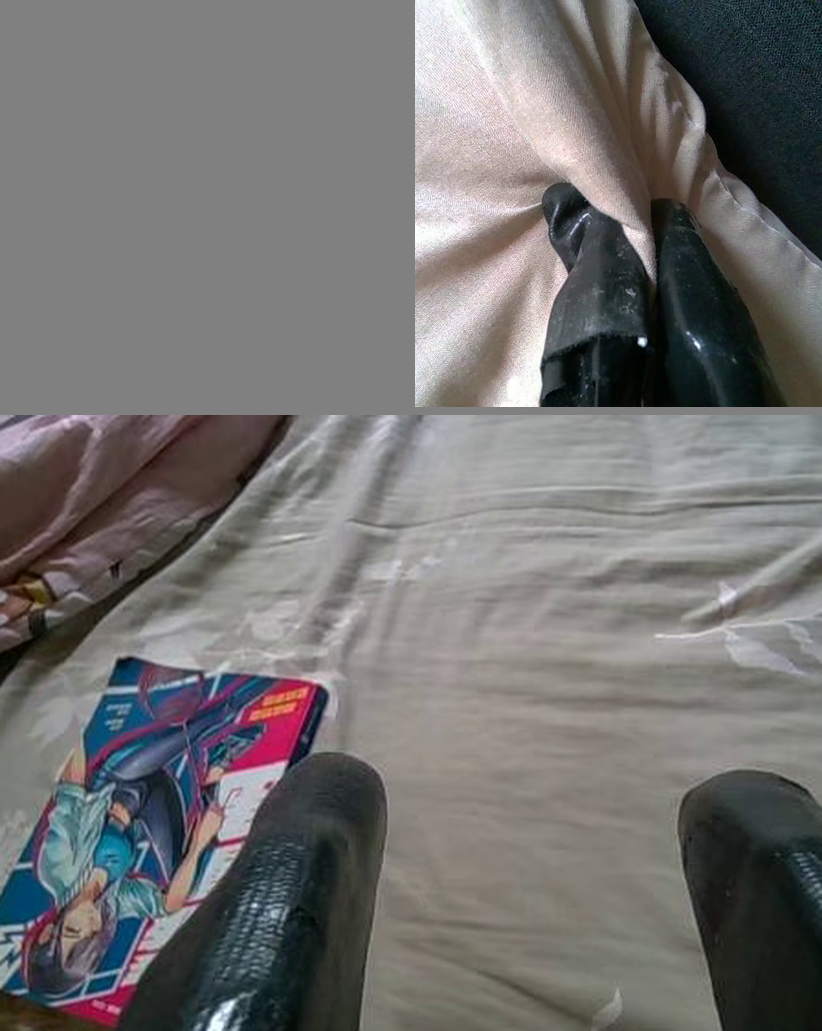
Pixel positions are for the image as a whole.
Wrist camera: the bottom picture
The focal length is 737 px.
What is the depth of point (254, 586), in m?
0.49
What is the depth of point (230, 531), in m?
0.52
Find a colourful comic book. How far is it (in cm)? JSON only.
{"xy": [147, 819], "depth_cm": 42.0}
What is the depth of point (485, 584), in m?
0.45
